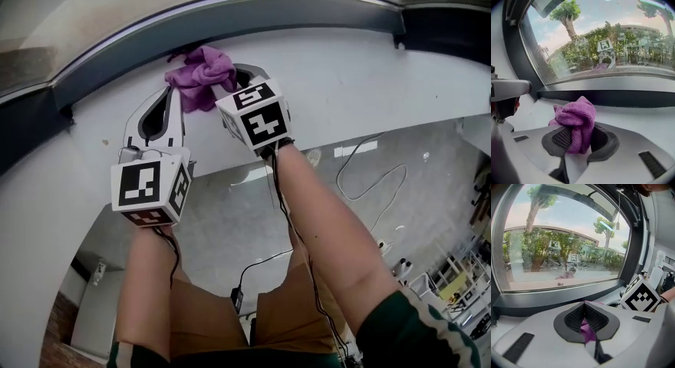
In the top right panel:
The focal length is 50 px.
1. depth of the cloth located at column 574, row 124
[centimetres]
7.1 cm
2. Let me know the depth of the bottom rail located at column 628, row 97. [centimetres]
9.6 cm
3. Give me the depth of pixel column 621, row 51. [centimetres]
11.7 cm
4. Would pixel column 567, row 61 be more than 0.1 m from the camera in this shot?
yes
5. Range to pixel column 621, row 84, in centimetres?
10.4 cm
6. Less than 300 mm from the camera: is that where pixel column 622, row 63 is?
yes
